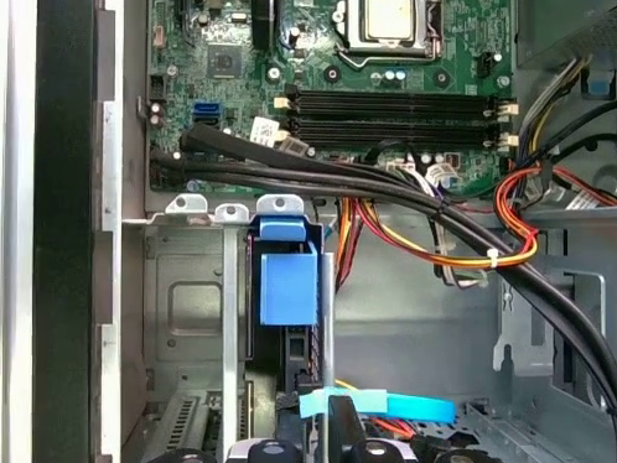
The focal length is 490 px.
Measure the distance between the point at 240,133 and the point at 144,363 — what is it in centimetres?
16.4

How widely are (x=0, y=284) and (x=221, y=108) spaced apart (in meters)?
0.19

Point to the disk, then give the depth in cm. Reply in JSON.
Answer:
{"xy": [290, 284], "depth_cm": 18.1}

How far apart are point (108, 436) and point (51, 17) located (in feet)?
0.46

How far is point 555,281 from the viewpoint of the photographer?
355mm

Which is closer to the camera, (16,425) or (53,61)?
(53,61)

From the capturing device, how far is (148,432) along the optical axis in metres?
0.27

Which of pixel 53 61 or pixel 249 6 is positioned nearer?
pixel 53 61

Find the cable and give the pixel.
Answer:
(377, 406)

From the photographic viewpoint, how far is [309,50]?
325mm

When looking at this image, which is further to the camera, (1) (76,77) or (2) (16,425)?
(2) (16,425)

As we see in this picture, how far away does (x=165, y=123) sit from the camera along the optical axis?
313mm

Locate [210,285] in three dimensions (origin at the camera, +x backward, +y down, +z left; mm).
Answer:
(-329, 36, 67)

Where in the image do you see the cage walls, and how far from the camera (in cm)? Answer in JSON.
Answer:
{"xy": [229, 329], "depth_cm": 18.2}

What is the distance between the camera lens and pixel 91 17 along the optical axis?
0.512ft

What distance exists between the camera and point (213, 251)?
329 millimetres

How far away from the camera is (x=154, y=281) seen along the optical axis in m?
0.33

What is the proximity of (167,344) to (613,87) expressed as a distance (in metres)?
0.37

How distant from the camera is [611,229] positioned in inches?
9.95

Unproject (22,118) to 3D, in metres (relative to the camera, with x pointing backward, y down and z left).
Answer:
(-0.321, -0.077, 0.195)
